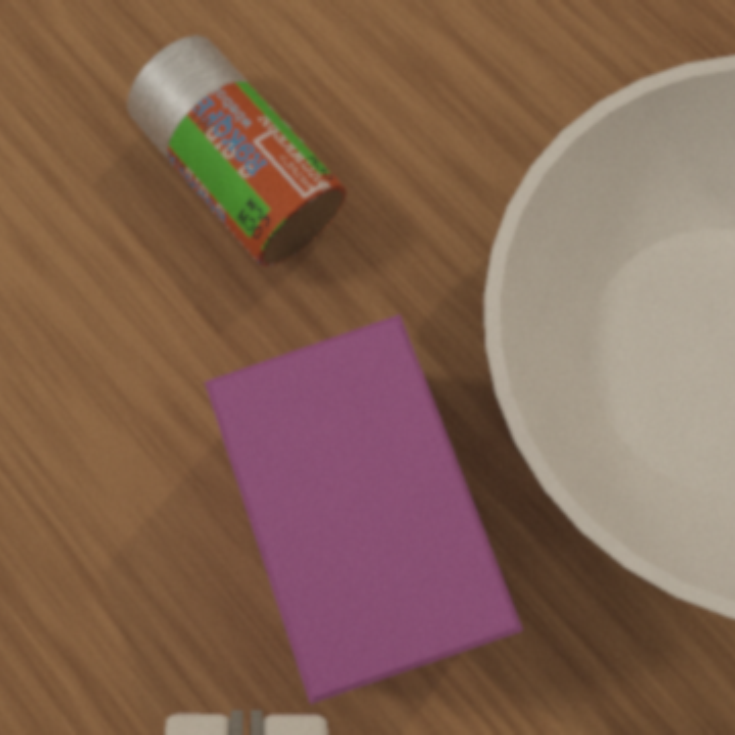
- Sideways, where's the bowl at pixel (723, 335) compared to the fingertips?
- right by 4.2 inches
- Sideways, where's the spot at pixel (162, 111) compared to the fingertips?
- left by 0.8 inches
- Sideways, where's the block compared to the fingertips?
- right by 0.8 inches
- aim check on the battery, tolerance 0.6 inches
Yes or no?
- no
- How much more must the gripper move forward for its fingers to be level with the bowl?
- roughly 4.1 inches
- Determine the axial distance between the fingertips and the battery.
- roughly 4.9 inches
